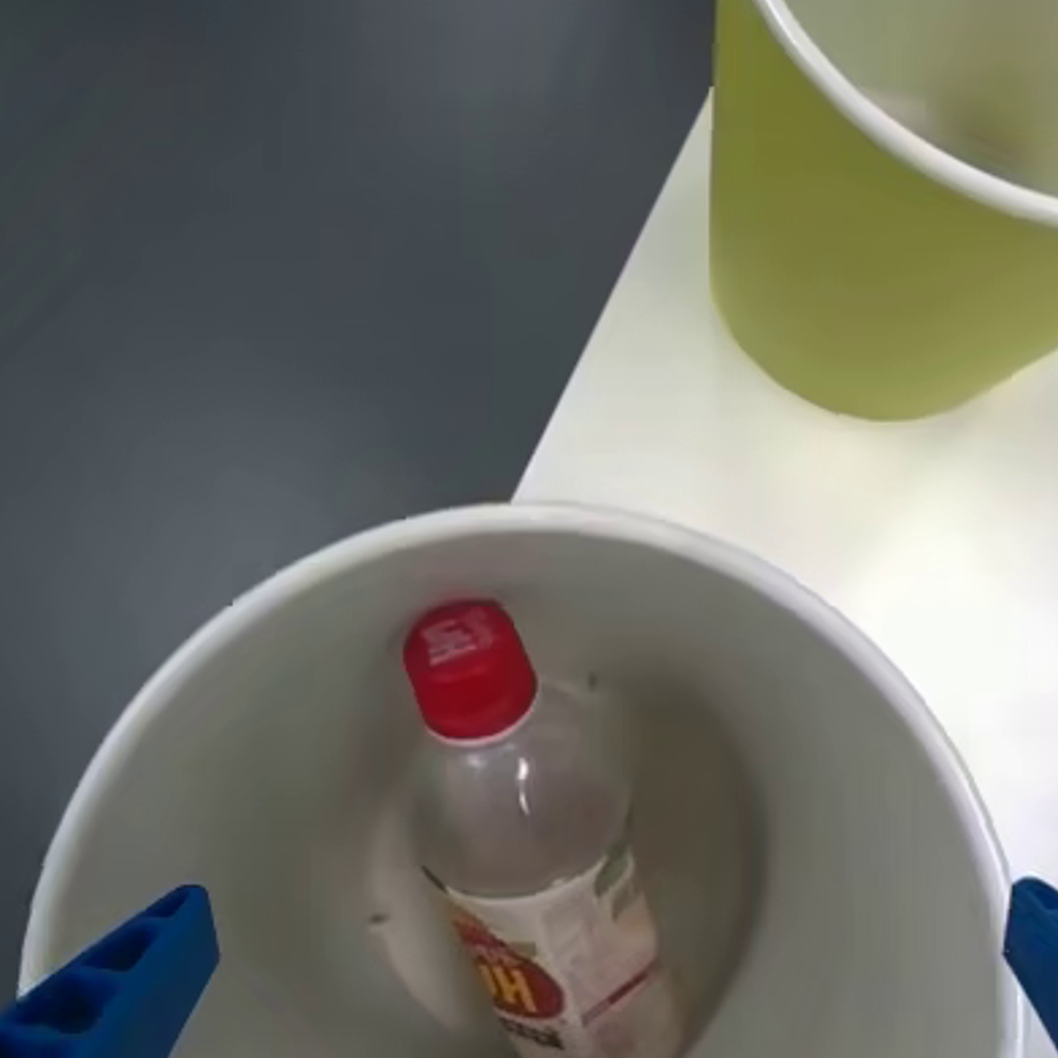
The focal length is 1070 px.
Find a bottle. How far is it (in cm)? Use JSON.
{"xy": [526, 813], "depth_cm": 29.3}
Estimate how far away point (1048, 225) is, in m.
0.247
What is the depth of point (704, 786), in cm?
42.9
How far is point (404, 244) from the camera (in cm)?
126.7
